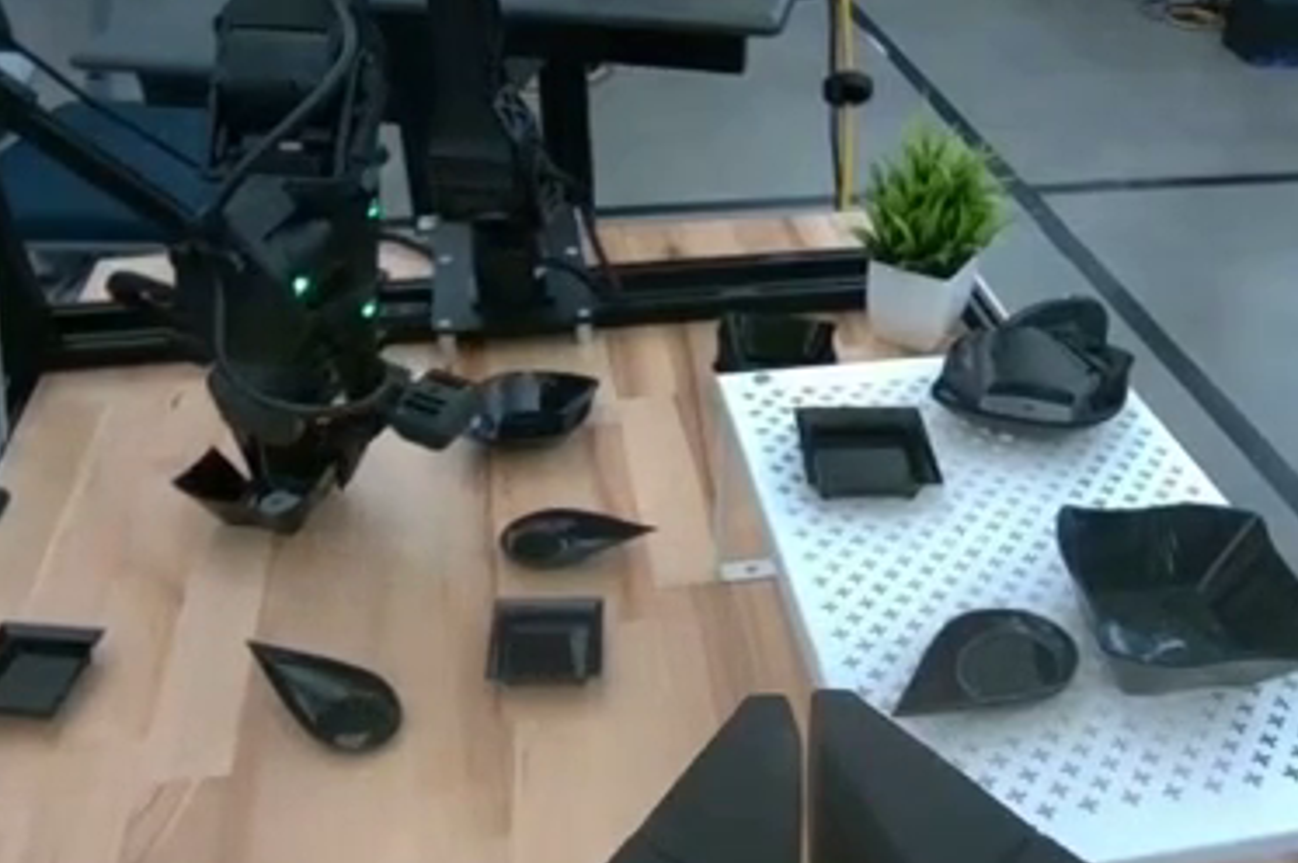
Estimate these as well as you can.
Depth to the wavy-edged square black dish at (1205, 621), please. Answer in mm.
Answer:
432
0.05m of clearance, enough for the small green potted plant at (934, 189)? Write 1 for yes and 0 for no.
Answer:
0
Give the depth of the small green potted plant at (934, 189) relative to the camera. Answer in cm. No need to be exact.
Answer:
81
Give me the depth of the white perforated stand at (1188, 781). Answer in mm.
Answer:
406
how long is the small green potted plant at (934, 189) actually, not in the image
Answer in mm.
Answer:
148
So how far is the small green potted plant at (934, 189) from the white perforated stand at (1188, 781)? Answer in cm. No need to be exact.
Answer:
53
